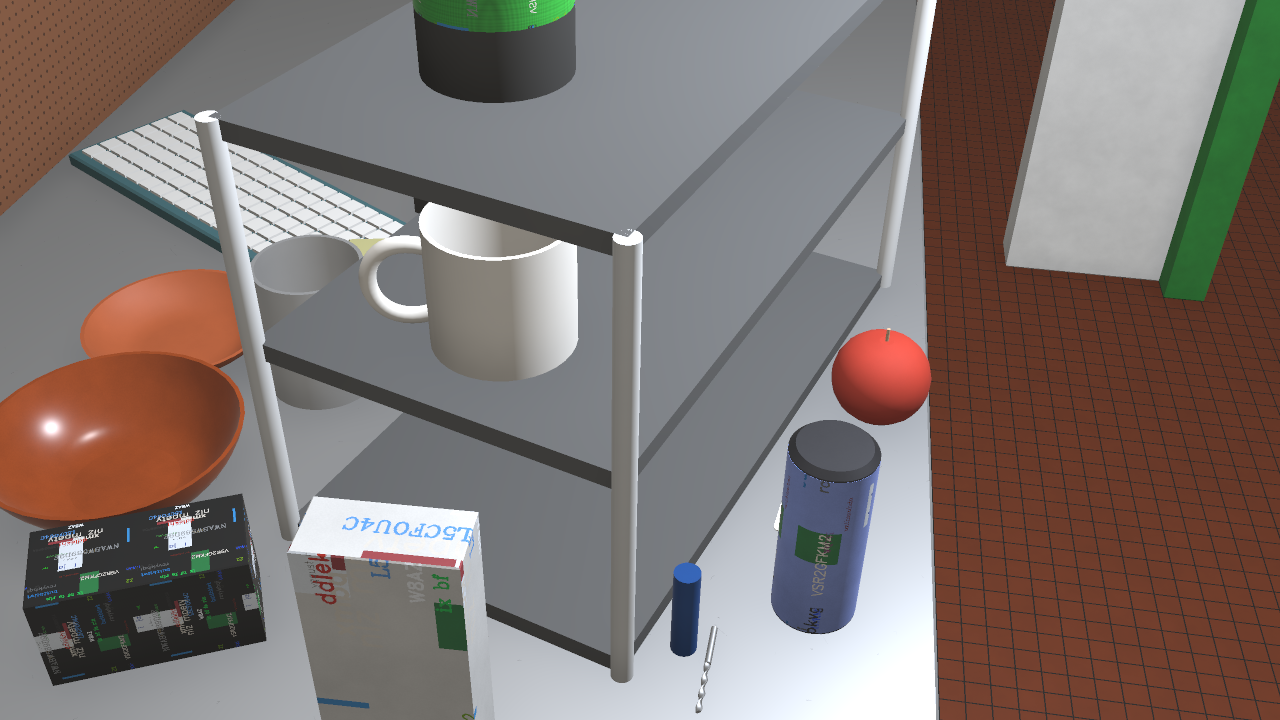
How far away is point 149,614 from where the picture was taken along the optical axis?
0.745 metres

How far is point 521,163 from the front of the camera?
642mm

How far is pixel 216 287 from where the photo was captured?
105.9 centimetres

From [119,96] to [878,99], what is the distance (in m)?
0.804

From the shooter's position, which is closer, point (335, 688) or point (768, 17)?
point (335, 688)

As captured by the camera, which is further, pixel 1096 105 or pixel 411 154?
pixel 1096 105

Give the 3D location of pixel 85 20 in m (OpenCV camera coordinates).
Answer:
(-0.547, -0.335, 1.277)

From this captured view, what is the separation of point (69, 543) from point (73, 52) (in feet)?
2.252

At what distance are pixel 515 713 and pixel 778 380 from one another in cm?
34.9

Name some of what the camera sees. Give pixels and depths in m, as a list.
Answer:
- keyboard [263,184]: 1.200 m
- bowl [115,437]: 0.924 m

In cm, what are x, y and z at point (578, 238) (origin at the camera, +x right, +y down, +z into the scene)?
(-2.9, -5.7, 60.2)

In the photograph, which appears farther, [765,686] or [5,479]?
[5,479]

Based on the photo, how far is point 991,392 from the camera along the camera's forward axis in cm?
217.8

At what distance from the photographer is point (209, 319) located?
3.431ft

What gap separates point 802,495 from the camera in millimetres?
733

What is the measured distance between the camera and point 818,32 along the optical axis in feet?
2.554

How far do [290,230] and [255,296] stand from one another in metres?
0.405

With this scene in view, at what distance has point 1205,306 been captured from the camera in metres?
2.395
